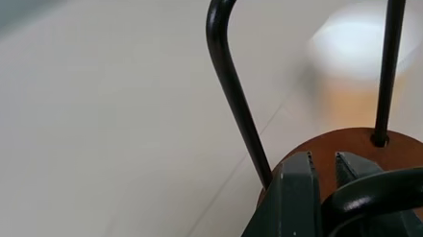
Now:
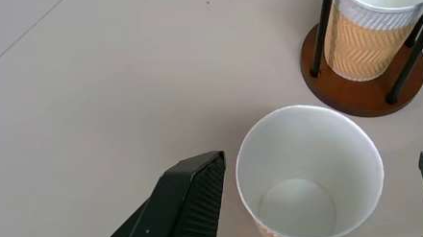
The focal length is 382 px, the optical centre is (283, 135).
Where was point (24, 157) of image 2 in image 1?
out of view
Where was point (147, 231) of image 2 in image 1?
on the gripper
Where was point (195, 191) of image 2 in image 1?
on the gripper
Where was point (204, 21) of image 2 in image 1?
hidden
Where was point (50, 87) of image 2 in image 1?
out of view
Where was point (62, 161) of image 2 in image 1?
out of view
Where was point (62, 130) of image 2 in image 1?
out of view
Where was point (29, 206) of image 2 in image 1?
out of view
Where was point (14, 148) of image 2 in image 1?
out of view
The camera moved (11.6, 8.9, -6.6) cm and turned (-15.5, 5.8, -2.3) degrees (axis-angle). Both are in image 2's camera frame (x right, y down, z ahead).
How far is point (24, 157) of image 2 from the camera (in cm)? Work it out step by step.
Same point in image 1: out of view, so can't triangulate
Depth ≈ 28.2 cm
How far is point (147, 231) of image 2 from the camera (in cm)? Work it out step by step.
Same point in image 1: it moves with the camera, so can't triangulate
Depth ≈ 6.6 cm
